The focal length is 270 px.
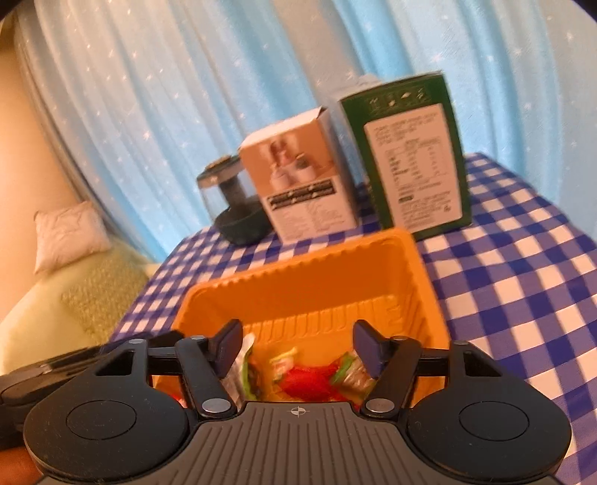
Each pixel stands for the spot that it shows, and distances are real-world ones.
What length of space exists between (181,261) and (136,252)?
88.4 cm

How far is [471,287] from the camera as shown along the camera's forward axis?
0.25 metres

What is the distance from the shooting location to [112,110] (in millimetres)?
826

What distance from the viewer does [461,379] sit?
0.200 feet

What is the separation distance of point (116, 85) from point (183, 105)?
336 millimetres

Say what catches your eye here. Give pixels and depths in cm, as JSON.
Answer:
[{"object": "cushioned seat", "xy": [71, 291], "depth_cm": 93.1}]

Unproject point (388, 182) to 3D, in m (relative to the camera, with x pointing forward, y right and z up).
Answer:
(0.307, 0.106, 0.089)

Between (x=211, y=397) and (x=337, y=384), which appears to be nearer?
(x=211, y=397)

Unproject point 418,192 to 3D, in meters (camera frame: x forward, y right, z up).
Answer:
(0.309, 0.146, 0.079)

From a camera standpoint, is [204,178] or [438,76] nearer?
[438,76]

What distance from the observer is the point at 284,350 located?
0.966 feet

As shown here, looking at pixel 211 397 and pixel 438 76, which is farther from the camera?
pixel 438 76

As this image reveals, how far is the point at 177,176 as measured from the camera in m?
0.91

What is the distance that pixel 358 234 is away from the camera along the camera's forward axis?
42.5cm

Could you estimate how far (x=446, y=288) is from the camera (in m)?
0.27

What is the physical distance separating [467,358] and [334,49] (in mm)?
571

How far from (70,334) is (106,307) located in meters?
0.26

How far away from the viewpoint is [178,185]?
36.62 inches
